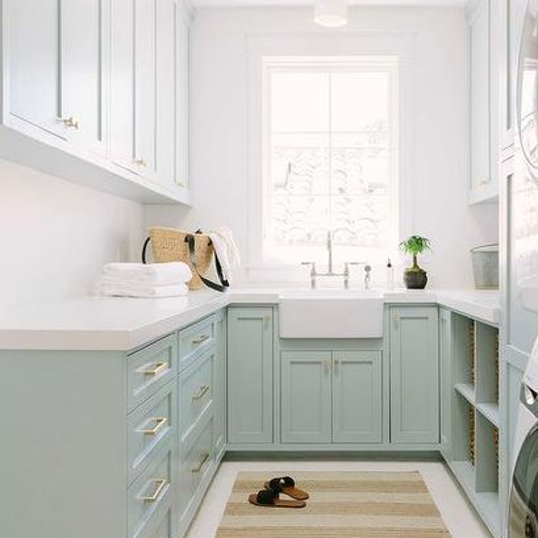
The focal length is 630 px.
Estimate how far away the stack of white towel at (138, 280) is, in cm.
253.5
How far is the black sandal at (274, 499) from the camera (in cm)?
261.3
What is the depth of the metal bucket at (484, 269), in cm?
342.2
